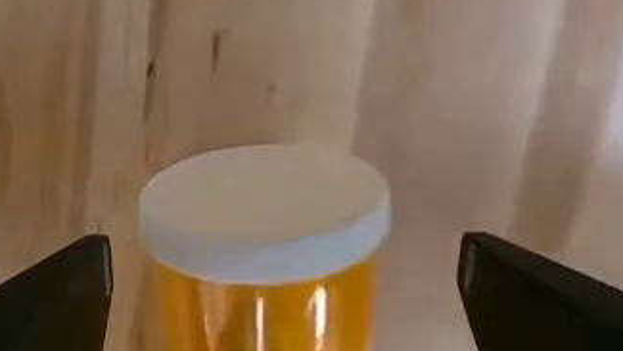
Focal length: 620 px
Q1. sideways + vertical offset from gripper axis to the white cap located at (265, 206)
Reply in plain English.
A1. It needs 5mm to the left and 9mm up.

